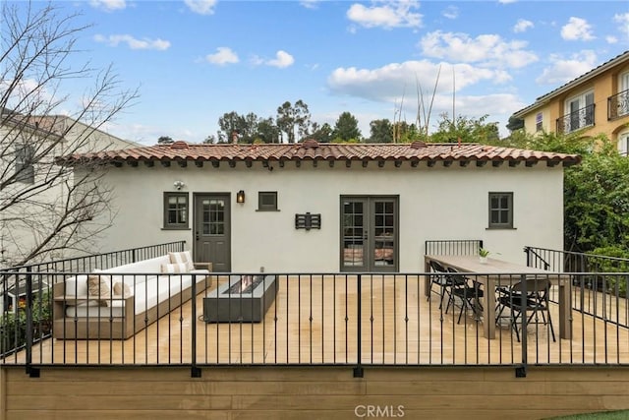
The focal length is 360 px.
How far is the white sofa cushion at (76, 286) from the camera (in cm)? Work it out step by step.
Edge pixels: (77, 275), (77, 297)
Physical size ≈ 27.2 cm
Size in the image = 297 − 275 = 22 px
Depth = focal length × physical size / size in the image = 360 × 27.2 / 22 = 445.1 cm
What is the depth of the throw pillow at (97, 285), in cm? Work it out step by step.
Edge pixels: (87, 286), (109, 286)
Physical size ≈ 28.5 cm
Size in the image = 109 − 87 = 22 px
Depth = focal length × physical size / size in the image = 360 × 28.5 / 22 = 466.4 cm
